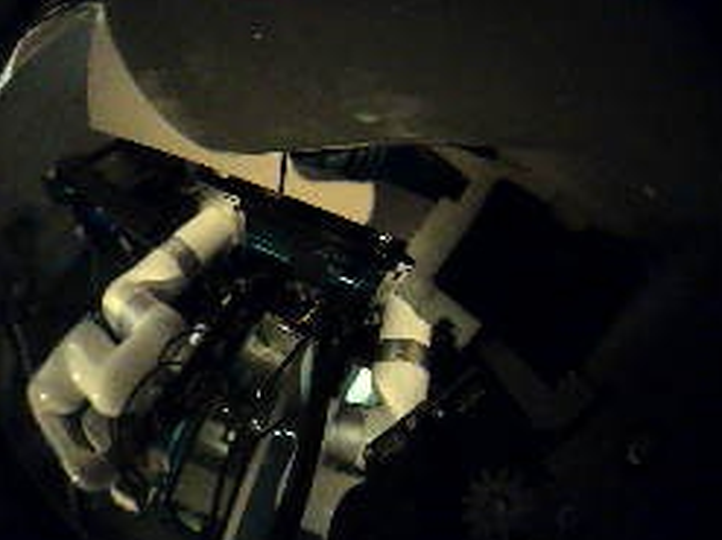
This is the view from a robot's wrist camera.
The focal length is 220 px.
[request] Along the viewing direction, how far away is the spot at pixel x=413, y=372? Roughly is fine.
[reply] About 0.34 metres.
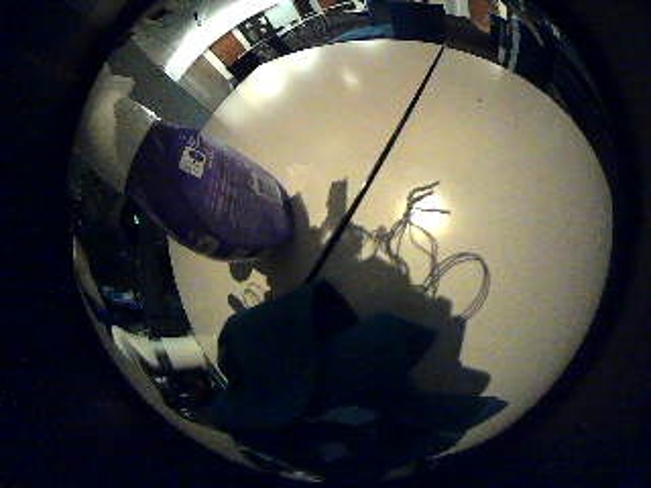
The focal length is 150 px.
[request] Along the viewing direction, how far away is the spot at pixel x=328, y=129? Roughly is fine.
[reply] About 0.19 metres.
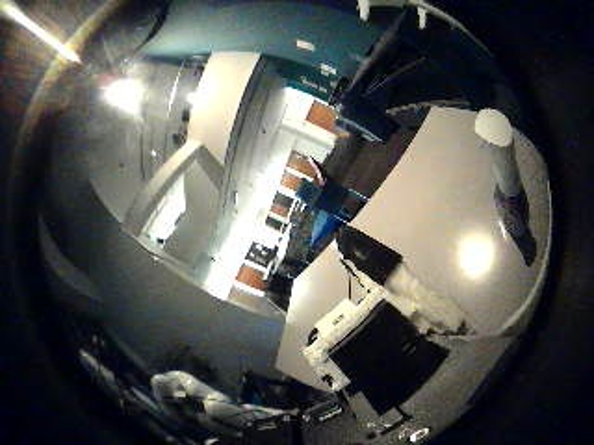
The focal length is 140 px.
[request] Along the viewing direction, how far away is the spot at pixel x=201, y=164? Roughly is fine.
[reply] About 3.23 metres.
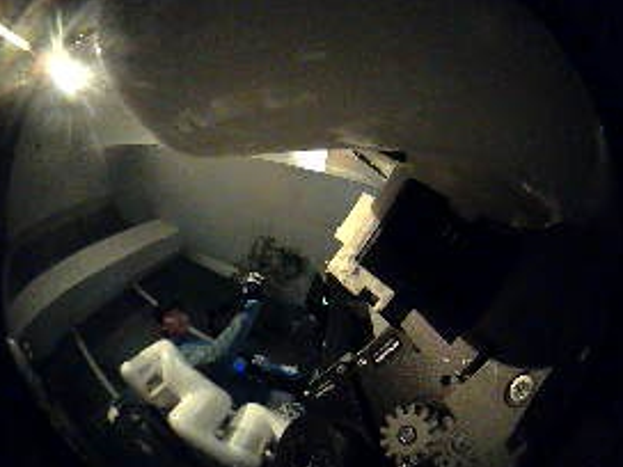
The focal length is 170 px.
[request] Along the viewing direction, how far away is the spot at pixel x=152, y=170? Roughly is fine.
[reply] About 2.28 metres.
